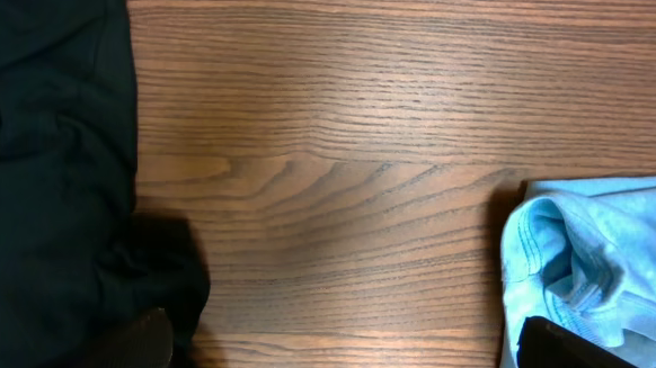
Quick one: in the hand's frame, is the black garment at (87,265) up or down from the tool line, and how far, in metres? down 0.052
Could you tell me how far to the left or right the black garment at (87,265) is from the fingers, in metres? left 0.148
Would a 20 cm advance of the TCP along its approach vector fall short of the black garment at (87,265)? no
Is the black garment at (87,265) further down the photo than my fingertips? no
